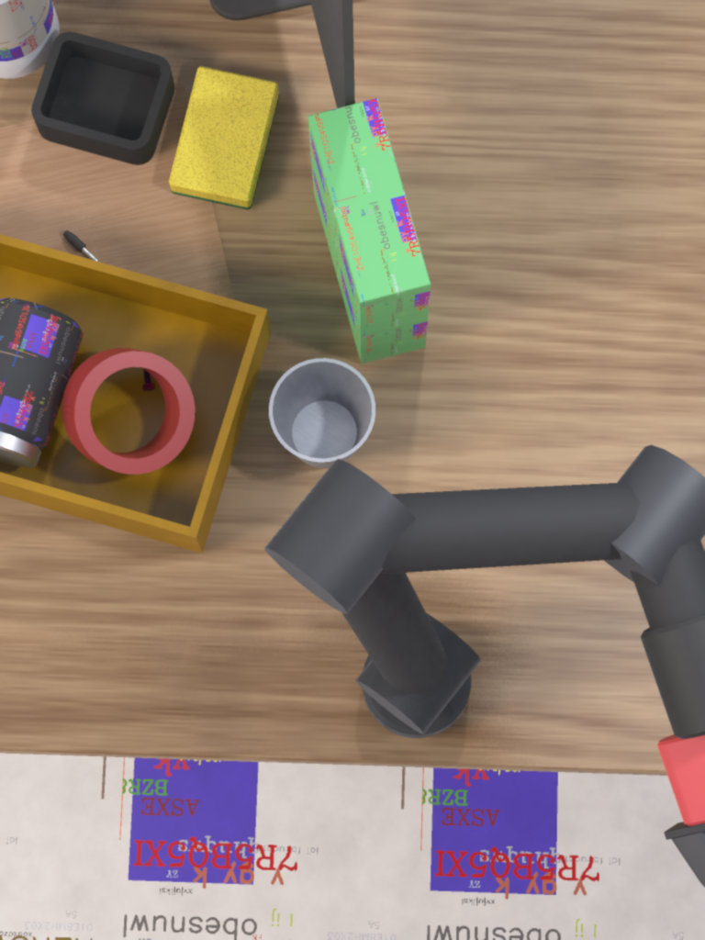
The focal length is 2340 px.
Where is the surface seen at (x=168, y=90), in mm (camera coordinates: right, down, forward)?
(-159, -328, 2023)

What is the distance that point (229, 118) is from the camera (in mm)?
2018

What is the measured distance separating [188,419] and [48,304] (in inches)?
6.94

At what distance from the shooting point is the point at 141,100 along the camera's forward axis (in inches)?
80.62

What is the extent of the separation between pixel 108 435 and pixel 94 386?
0.087 meters

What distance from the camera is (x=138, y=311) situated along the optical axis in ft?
6.591

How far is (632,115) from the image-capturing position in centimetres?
204.5

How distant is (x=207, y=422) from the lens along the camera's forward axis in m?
1.989

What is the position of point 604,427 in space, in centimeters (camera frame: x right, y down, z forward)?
(21.4, -3.6, 198.9)

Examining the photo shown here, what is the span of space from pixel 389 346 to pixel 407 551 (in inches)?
19.52

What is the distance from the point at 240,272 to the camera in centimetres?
201.9

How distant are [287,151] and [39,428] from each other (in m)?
0.336

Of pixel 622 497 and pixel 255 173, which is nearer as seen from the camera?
pixel 622 497

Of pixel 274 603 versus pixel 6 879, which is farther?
pixel 6 879

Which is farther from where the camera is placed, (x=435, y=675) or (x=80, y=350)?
(x=80, y=350)

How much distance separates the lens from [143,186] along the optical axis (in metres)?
2.035

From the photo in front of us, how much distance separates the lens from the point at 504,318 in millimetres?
2009
